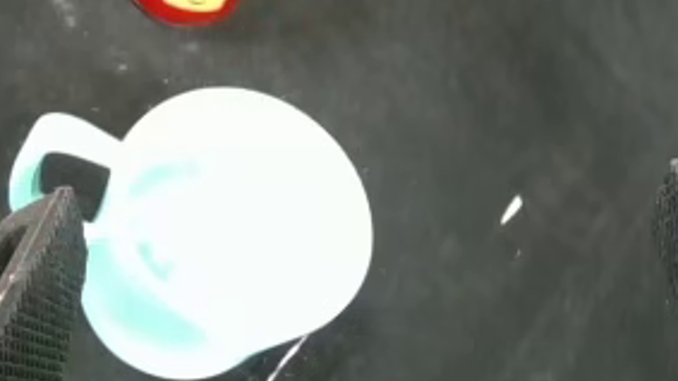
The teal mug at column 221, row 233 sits 21.8cm from the camera.
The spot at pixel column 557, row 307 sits 39.1cm from the camera.
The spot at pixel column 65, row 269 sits 11.0cm from the camera.
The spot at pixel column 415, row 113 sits 39.8cm from the camera.
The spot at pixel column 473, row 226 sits 38.7cm from the camera.
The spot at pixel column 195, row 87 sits 34.3cm from the camera.
